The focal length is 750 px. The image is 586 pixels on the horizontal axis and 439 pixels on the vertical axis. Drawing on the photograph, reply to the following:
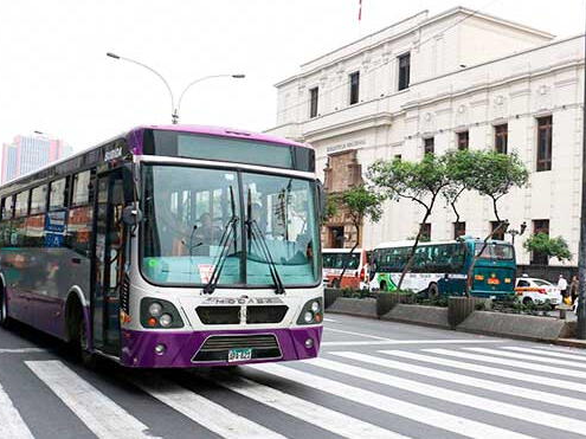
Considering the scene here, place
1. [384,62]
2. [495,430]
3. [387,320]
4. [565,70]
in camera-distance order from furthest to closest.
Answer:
[384,62], [565,70], [387,320], [495,430]

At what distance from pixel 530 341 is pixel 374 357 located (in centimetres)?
631

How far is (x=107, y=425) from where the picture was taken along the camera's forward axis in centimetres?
709

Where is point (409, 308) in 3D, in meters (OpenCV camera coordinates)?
(3.50, 2.68, 22.53)

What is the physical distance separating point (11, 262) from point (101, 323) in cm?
620

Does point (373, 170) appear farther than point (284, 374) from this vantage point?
Yes

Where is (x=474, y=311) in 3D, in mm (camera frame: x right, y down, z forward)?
(4800, 2448, 19729)

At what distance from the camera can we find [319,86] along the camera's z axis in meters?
61.7

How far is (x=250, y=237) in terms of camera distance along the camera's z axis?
878 cm

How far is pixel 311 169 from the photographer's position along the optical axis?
9.68m

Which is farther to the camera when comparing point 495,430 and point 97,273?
point 97,273

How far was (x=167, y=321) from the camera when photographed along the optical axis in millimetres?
8178

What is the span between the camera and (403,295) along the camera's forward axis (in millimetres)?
23629

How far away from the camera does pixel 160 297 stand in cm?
818

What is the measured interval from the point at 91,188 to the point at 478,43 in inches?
1628

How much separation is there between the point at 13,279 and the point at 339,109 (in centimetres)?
4427

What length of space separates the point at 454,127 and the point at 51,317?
35.7 m

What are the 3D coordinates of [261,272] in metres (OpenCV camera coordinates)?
(-0.37, 0.62, 8.76)

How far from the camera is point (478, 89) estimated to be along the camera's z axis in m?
42.2

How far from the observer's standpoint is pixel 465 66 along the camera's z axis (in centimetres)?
4453

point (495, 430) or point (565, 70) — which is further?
point (565, 70)

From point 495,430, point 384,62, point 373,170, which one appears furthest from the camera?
point 384,62

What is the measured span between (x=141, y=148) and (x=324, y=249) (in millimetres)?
44565
